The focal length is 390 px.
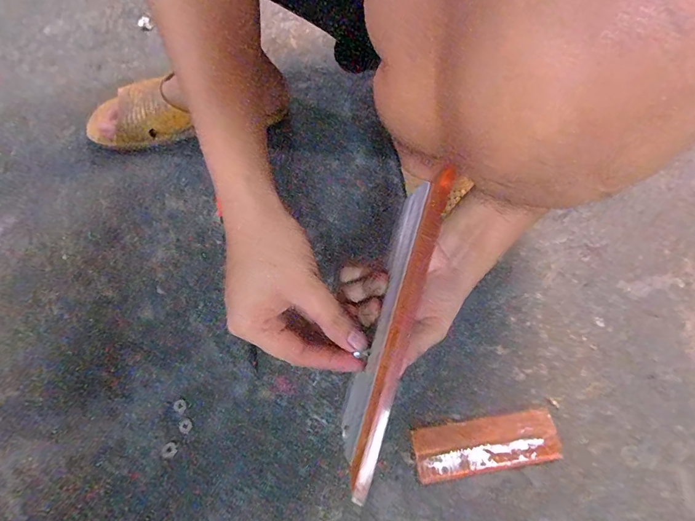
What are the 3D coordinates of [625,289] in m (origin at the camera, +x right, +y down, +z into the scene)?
(0.335, 0.034, 0.472)

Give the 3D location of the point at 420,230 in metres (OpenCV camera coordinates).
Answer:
(0.048, -0.020, 0.256)

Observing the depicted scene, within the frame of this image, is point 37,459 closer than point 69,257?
Yes

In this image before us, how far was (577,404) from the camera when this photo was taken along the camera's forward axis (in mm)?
415

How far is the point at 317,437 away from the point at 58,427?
0.251 metres

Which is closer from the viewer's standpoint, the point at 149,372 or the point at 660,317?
the point at 149,372

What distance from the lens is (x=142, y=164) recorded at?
0.507 meters

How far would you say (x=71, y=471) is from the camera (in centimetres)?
36.0

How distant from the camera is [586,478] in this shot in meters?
0.384

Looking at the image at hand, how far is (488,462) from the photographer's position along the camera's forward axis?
377mm

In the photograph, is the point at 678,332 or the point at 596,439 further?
the point at 678,332

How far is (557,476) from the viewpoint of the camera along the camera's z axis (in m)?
0.381

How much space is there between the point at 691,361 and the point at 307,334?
451mm

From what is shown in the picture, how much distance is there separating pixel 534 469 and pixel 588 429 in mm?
77

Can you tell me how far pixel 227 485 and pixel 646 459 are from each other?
1.364ft

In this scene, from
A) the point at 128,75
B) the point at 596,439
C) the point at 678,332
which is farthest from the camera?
the point at 128,75

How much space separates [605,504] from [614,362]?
0.472ft

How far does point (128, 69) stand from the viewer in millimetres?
597

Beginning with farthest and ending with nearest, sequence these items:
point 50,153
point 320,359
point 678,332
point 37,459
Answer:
point 50,153 → point 678,332 → point 37,459 → point 320,359

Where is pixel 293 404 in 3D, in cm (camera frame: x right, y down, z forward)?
(-5.5, 14.7, 39.9)

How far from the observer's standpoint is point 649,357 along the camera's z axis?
1.443 feet

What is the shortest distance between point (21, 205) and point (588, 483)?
0.704 meters

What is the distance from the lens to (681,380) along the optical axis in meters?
0.432
